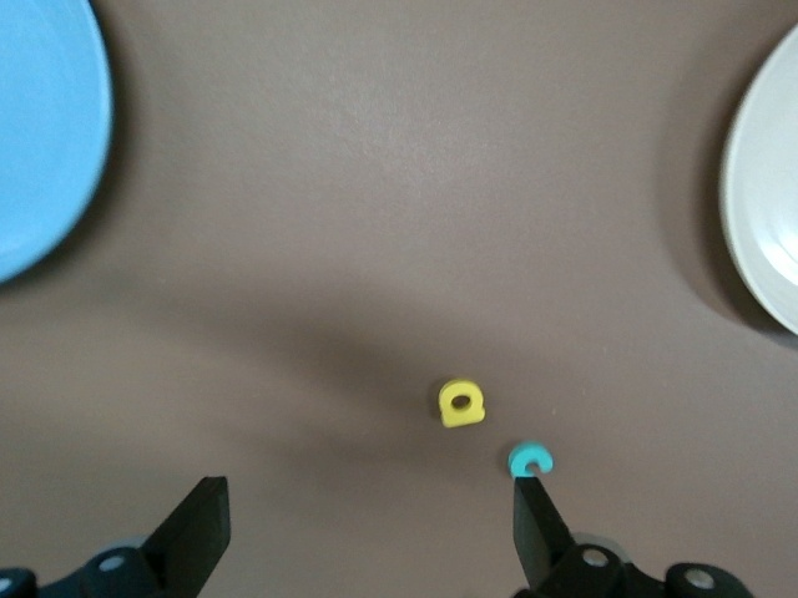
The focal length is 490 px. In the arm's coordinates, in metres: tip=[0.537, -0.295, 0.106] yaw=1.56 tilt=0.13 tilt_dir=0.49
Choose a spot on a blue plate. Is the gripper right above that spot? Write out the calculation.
Blue plate: pixel (56, 109)
Spot straight below the gripper: (371, 374)
Gap right in the picture ≈ -0.149 m
Gap up in the picture ≈ 0.143 m
Picture right, in the arm's axes = (cos(yaw), sin(yaw)) = (cos(1.56), sin(1.56)) = (0.011, 1.000)
Picture up, in the arm's axes = (-sin(yaw), cos(yaw)) = (-1.000, 0.011)
Move = gap right × picture right + gap up × picture up = -0.149 × (0.011, 1.000) + 0.143 × (-1.000, 0.011) = (-0.145, -0.147) m
New position = tip + move = (0.537, -0.295) + (-0.145, -0.147) = (0.392, -0.442) m
Distance to move = √((-0.145)² + (-0.147)²) = 0.206 m
Lined up (within 0.02 m)? 0.206 ≥ 0.02, so no
